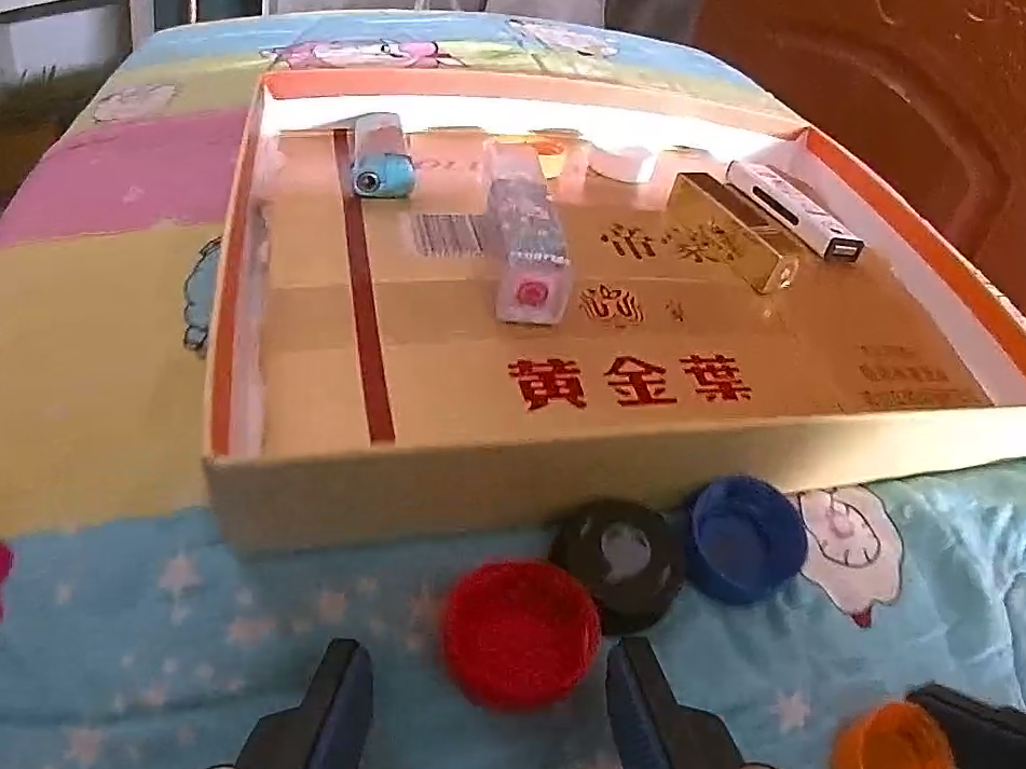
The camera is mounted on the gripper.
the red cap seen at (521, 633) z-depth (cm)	13.1
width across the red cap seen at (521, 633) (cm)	3.1
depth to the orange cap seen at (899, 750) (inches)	4.8
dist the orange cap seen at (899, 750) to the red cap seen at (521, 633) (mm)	94
